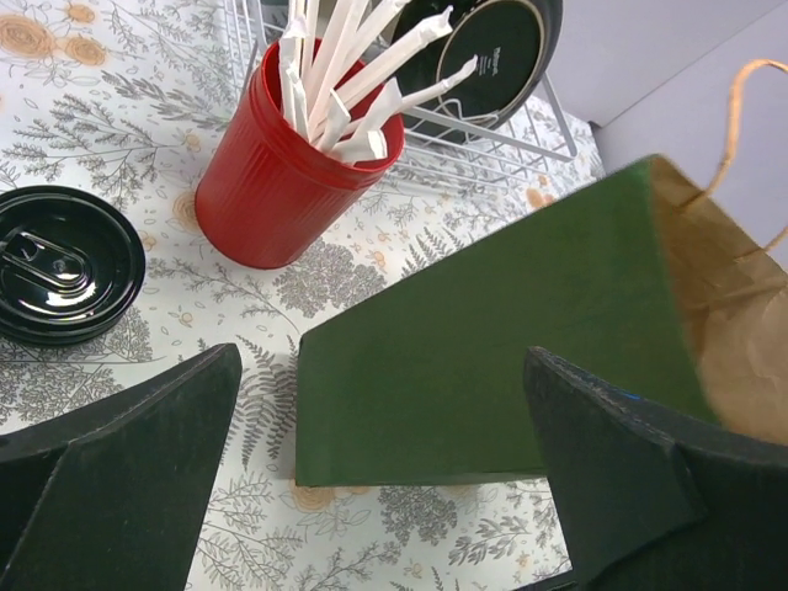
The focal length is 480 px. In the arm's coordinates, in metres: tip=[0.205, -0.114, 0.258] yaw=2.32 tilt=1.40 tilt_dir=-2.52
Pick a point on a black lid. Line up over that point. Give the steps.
Black lid: at (72, 255)
Where the gripper would land: (173, 461)
Error right in the image ≈ -0.092 m
Error up in the image ≈ 0.106 m
Image right, in the arm's axes = (cos(yaw), sin(yaw)) = (cos(2.32), sin(2.32)) = (-0.681, 0.732)
Image up, in the arm's axes = (-sin(yaw), cos(yaw)) = (-0.732, -0.681)
Move = error right * image right + error up * image up = -0.092 * (-0.681, 0.732) + 0.106 * (-0.732, -0.681) = (-0.015, -0.140) m
Goal = tip + move = (0.205, -0.114) + (-0.015, -0.140) = (0.190, -0.254) m
Length of the move = sqrt((-0.015)^2 + (-0.140)^2) = 0.141 m
Lined up already (within 0.02 m)? 0.141 >= 0.02, so no
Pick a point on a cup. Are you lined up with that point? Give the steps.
Cup: at (272, 191)
Where the gripper would land: (173, 461)
Error right in the image ≈ 0.006 m
Error up in the image ≈ 0.160 m
Image right, in the arm's axes = (cos(yaw), sin(yaw)) = (cos(2.32), sin(2.32)) = (-0.681, 0.732)
Image up, in the arm's axes = (-sin(yaw), cos(yaw)) = (-0.732, -0.681)
Move = error right * image right + error up * image up = 0.006 * (-0.681, 0.732) + 0.160 * (-0.732, -0.681) = (-0.121, -0.105) m
Goal = tip + move = (0.205, -0.114) + (-0.121, -0.105) = (0.084, -0.219) m
Length of the move = sqrt((-0.121)^2 + (-0.105)^2) = 0.160 m
Lined up (within 0.02 m)? 0.160 >= 0.02, so no
